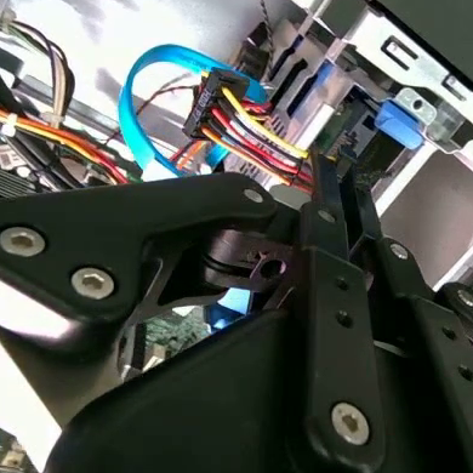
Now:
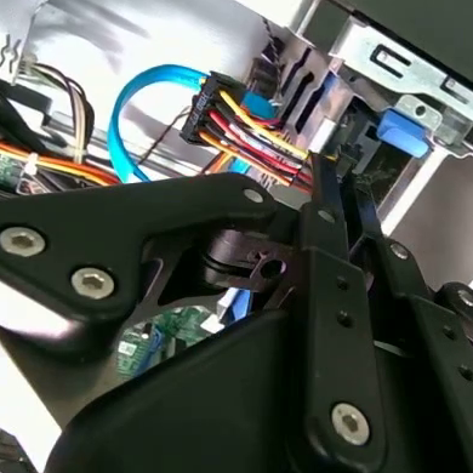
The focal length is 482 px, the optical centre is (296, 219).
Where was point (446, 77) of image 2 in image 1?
[448, 74]
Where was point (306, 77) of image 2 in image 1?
[298, 63]
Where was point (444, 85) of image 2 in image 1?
[445, 82]
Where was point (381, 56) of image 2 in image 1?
[391, 47]
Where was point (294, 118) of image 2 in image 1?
[285, 103]
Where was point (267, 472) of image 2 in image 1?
on the gripper
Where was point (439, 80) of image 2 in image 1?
[441, 76]
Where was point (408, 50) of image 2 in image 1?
[417, 44]
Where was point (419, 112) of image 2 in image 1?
[416, 106]
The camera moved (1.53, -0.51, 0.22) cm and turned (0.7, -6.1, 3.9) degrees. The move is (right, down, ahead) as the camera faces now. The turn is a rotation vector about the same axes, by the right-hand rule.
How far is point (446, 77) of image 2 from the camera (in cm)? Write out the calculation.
In image 1: (448, 74)
Lens distortion: small
Without the rotation = (448, 74) rotated by (-0.7, 6.1, -3.9) degrees = (495, 63)
Parallax in x = 495 - 446 = 49 px
Pixels from centre = 495 - 296 = 199 px
Depth = (focal length * move right - pixels from centre * move ahead) / parallax = (482 * 1.53 - 199 * 0.22) / 49 = (737.46 - 43.78) / 49 = 693.68 / 49 = 14.2 cm
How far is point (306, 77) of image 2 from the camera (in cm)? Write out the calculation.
In image 1: (298, 63)
Lens distortion: small
Without the rotation = (298, 63) rotated by (-0.7, 6.1, -3.9) degrees = (339, 67)
Parallax in x = 339 - 306 = 33 px
Pixels from centre = 339 - 296 = 43 px
Depth = (focal length * move right - pixels from centre * move ahead) / parallax = (482 * 1.53 - 43 * 0.22) / 33 = (737.46 - 9.46) / 33 = 728 / 33 = 22.1 cm
